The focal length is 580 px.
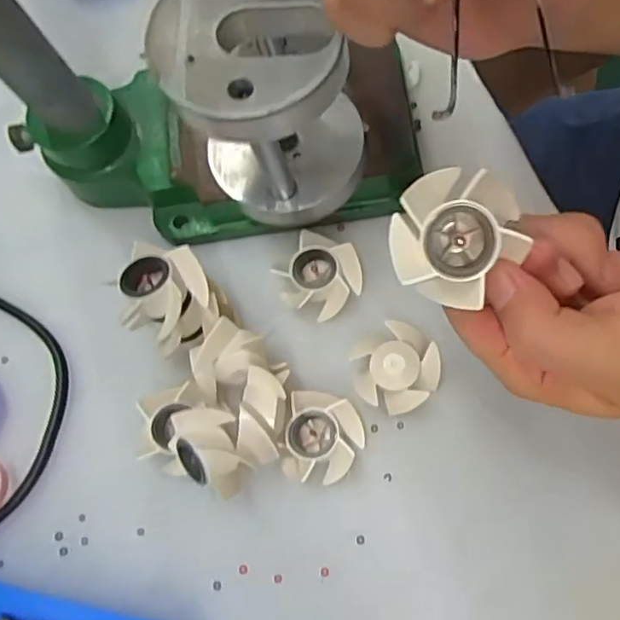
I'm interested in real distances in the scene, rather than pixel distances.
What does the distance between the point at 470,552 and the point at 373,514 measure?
1.97 inches

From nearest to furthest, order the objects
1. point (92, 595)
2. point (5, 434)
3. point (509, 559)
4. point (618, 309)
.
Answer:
1. point (618, 309)
2. point (509, 559)
3. point (92, 595)
4. point (5, 434)

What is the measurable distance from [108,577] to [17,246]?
195 mm

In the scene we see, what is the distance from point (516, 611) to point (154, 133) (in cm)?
30.7

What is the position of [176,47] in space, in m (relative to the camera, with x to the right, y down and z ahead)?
(-0.048, -0.099, 0.245)

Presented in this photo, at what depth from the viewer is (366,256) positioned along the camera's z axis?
0.323 m

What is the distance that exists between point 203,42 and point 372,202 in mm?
116

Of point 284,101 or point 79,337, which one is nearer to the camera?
point 284,101

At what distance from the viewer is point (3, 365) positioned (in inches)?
13.16

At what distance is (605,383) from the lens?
6.91 inches

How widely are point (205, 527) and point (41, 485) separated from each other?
0.285 ft

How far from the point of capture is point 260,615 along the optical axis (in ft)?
0.868

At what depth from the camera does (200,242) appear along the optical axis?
0.342 m

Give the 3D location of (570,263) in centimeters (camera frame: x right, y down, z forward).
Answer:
(9.9, -1.8, 20.8)

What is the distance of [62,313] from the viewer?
1.136ft

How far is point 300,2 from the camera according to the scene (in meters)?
0.245

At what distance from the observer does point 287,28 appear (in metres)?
0.256

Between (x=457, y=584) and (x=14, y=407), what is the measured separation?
24.1cm

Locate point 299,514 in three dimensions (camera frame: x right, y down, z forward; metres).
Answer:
(-0.003, 0.100, 0.278)

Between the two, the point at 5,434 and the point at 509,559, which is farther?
the point at 5,434

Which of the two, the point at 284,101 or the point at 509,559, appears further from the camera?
the point at 509,559

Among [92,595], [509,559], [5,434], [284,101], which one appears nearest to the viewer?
[284,101]

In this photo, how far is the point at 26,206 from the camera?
37.6cm
